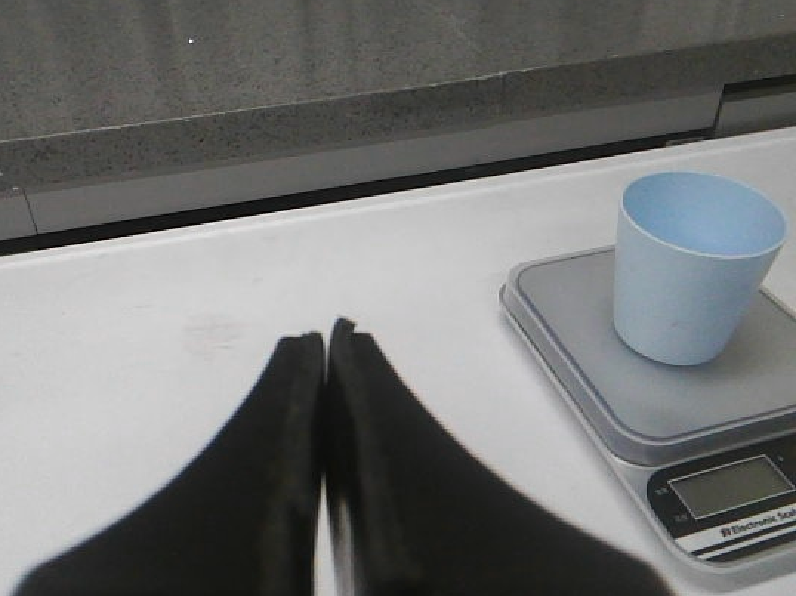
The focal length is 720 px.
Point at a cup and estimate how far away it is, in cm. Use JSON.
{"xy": [679, 290], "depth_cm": 35.2}
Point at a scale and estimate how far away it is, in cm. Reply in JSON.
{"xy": [699, 438], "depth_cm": 34.9}
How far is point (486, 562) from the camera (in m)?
0.06
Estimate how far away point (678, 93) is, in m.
0.63
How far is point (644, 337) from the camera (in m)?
0.38
